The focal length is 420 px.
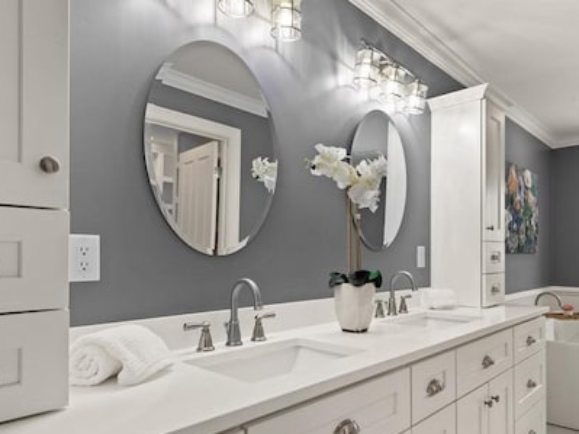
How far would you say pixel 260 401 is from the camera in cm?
81

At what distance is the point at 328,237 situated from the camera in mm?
1910

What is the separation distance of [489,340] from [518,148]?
283cm

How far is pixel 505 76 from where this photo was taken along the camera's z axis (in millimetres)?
3103

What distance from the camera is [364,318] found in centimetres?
160

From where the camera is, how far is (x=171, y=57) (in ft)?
4.71

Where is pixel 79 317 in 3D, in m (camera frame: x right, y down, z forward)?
(-0.56, 0.27, 1.18)

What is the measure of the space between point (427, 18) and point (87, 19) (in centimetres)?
182

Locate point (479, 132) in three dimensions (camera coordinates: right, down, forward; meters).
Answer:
(1.12, -0.49, 2.43)

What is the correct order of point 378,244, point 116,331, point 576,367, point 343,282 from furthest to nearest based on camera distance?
point 576,367, point 378,244, point 343,282, point 116,331

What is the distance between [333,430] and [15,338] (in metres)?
0.68

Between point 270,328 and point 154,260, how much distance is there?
0.52 m

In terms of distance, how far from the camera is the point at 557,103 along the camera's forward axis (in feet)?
11.8

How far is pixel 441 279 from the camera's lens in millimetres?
2536

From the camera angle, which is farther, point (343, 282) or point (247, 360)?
point (343, 282)

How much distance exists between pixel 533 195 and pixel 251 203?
11.6 ft

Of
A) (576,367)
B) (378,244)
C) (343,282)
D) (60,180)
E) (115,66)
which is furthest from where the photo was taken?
(576,367)

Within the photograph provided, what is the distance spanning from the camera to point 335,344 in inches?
53.4

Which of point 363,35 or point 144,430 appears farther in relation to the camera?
point 363,35

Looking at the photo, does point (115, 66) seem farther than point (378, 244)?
No

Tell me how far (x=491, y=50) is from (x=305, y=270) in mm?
2034

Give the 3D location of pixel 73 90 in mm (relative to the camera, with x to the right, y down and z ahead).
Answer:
(-569, -330, 1227)

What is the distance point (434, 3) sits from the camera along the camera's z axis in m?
2.26
